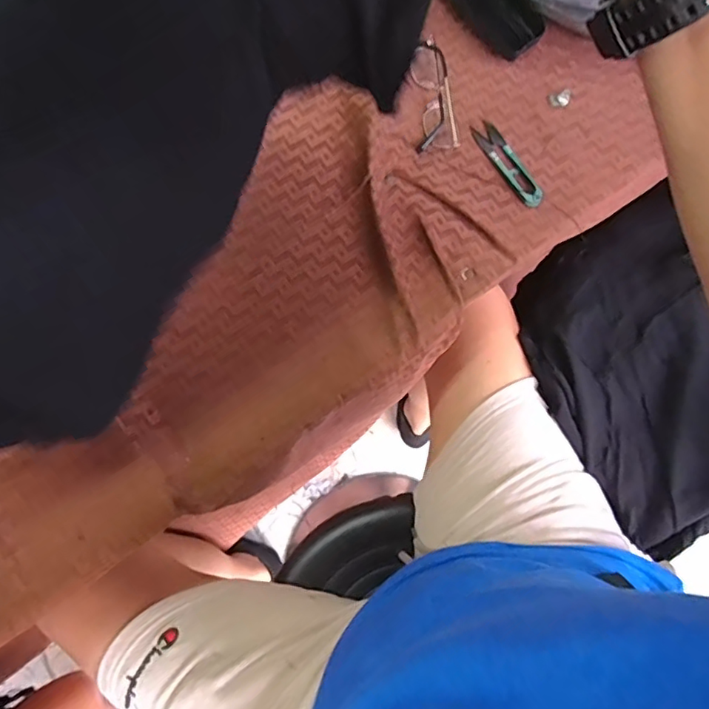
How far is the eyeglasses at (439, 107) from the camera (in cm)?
53.3
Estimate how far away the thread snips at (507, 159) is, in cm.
53.2
